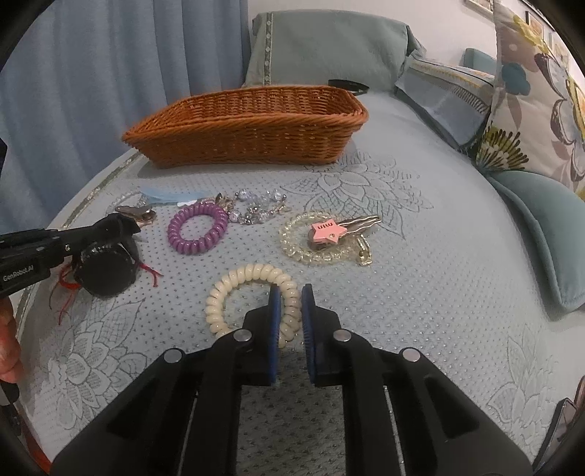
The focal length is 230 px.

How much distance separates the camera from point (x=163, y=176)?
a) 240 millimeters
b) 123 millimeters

a

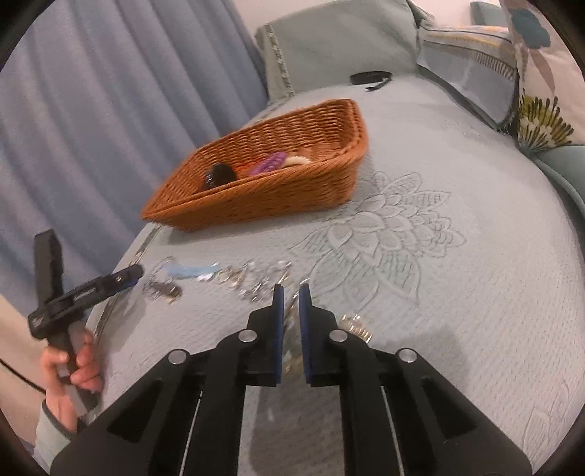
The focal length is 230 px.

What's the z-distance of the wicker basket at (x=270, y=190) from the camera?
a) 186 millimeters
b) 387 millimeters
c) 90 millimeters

a

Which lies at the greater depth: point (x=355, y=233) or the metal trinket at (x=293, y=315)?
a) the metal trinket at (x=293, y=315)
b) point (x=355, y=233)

b

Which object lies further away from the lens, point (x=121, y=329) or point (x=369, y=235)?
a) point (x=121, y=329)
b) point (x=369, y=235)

a

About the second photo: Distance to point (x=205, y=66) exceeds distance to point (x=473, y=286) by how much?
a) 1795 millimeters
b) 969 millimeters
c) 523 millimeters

c

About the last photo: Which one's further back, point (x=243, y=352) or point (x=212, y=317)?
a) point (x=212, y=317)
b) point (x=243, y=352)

a

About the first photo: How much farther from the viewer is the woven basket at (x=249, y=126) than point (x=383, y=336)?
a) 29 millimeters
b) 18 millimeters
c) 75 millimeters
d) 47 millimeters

c

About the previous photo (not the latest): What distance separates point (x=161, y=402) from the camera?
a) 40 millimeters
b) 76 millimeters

a

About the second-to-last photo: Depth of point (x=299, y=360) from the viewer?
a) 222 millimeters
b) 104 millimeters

b

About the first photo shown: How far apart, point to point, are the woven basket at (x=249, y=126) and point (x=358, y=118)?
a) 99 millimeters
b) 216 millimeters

a

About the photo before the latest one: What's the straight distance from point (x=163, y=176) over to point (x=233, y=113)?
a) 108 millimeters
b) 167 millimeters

b

